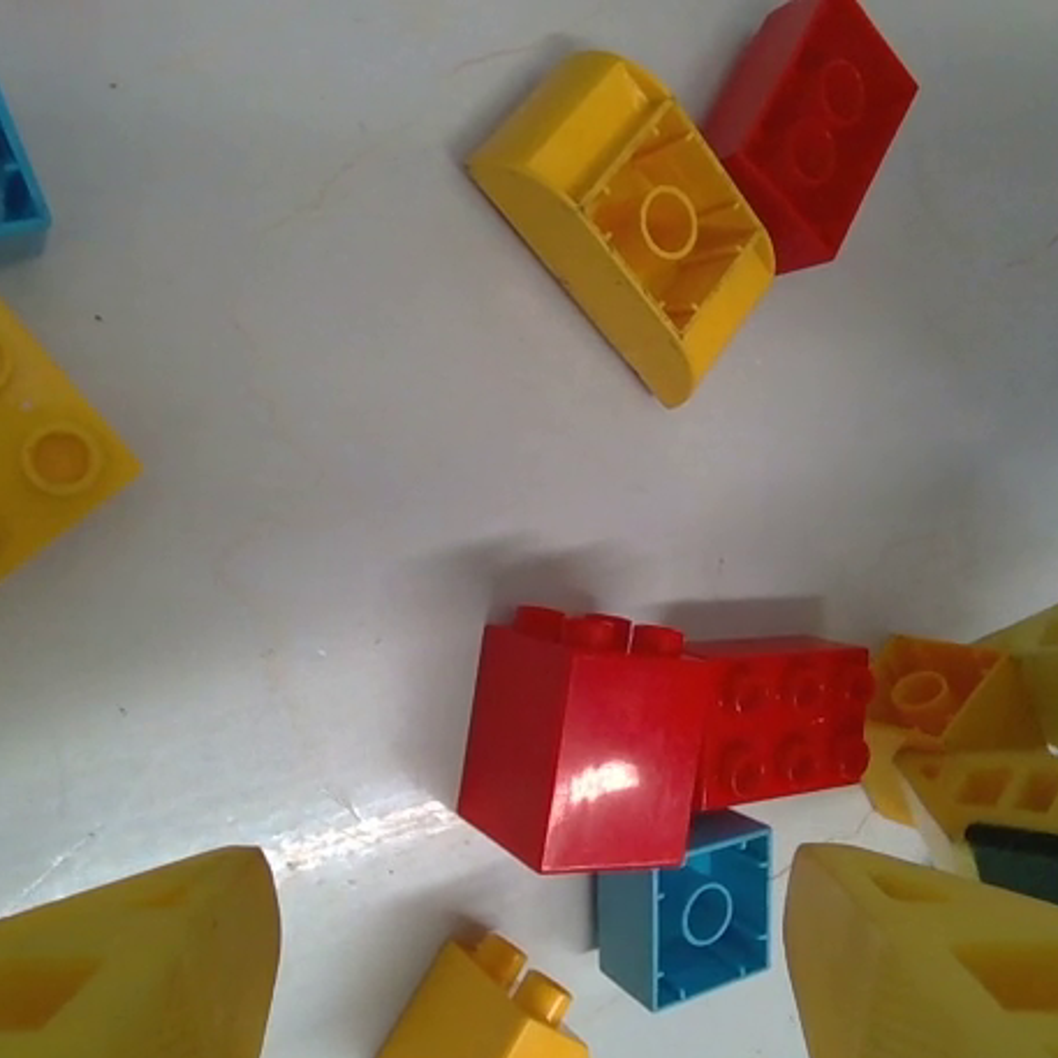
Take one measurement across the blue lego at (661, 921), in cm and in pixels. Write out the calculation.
Actual size ≈ 4.0 cm
Edge pixels: (595, 948), (771, 877)
Size in pixels = √((771 - 595)² + (948 - 877)²) = 190 px
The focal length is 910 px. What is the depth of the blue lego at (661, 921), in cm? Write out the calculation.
Distance from the camera = focal length · actual size / size in pixels = 910 · 4.0 / 190 = 19.2 cm
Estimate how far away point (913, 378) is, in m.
0.236
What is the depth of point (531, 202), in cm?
16.2
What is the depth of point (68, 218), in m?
0.138
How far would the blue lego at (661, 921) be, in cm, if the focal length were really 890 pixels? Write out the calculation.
Distance from the camera = focal length · actual size / size in pixels = 890 · 4.0 / 190 = 18.7 cm
